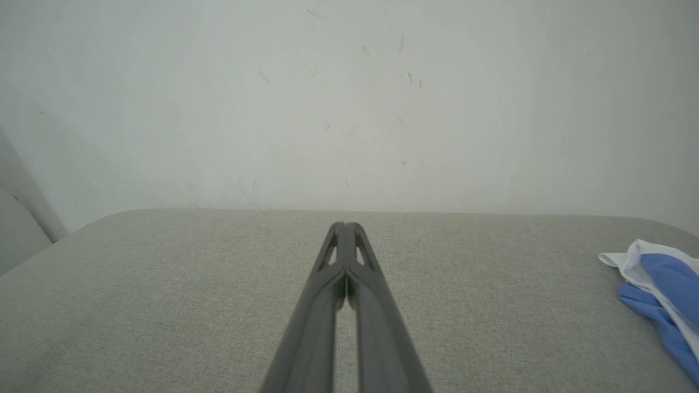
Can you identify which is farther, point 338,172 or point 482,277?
point 338,172

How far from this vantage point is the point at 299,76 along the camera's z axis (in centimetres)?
51.3

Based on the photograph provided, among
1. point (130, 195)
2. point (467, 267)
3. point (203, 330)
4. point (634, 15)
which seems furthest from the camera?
point (130, 195)

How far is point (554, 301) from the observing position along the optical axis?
10.08 inches

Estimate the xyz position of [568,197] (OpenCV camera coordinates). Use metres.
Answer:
(0.458, 0.003, 0.546)

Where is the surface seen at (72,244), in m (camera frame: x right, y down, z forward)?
(-0.465, 0.082, 0.434)

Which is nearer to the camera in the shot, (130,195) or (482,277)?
(482,277)

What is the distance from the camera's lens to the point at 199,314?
0.27 metres

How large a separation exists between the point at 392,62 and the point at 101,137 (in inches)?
28.67

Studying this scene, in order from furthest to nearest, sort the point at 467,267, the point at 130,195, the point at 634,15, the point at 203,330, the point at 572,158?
the point at 130,195
the point at 572,158
the point at 634,15
the point at 467,267
the point at 203,330

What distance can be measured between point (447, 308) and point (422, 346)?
5.0 cm

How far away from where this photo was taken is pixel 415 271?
1.000 ft

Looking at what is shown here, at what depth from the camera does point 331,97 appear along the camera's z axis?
52.4cm

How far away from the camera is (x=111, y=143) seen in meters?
0.66

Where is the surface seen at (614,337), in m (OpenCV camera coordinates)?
(0.227, 0.121, 0.216)

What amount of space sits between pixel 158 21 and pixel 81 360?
0.57 m

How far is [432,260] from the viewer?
32.3 cm

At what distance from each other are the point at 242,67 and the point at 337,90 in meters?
0.19

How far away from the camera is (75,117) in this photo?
636mm

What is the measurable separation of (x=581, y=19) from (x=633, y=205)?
1.297 ft

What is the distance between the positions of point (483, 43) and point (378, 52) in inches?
6.90

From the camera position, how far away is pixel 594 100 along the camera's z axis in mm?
455

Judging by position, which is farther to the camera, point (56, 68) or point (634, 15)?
point (56, 68)
